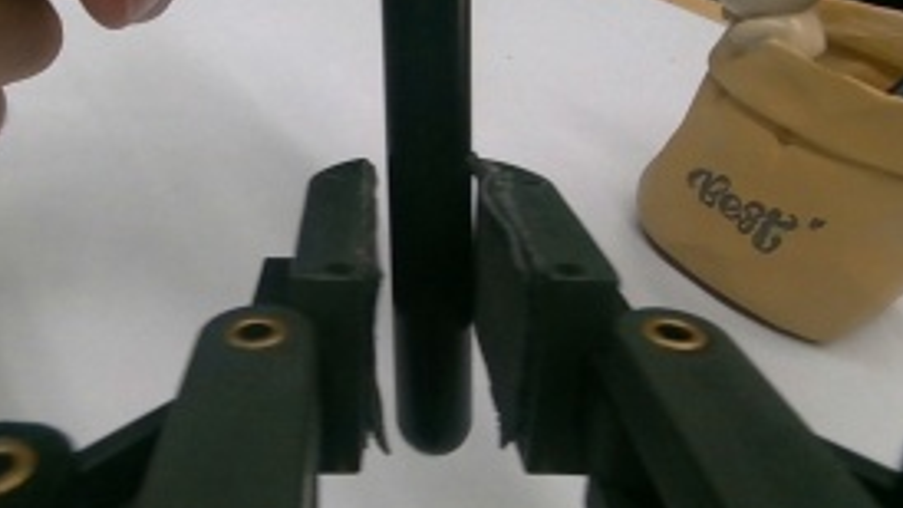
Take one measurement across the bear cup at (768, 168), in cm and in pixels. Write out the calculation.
Real span ≈ 9.9 cm
Edges: (685, 272), (896, 11)
Span in pixels = sqrt((896 - 685)^2 + (272 - 11)^2) = 336 px
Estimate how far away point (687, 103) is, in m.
0.330
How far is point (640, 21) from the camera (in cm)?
41.3
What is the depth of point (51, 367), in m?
0.177
